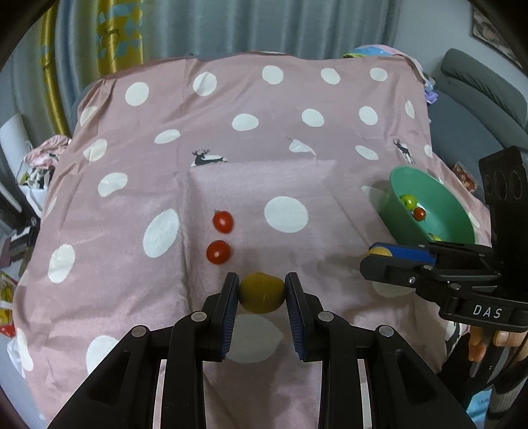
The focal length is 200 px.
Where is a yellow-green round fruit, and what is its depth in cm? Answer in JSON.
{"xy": [261, 292], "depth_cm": 10.7}
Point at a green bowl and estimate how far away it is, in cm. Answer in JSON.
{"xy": [399, 184], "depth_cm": 32.5}
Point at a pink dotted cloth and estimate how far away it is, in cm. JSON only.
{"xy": [296, 165], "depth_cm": 34.9}
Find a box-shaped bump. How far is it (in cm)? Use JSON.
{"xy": [261, 178], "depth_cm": 33.5}
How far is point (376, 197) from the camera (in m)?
0.35
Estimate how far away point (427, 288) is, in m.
0.09
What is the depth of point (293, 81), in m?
0.50
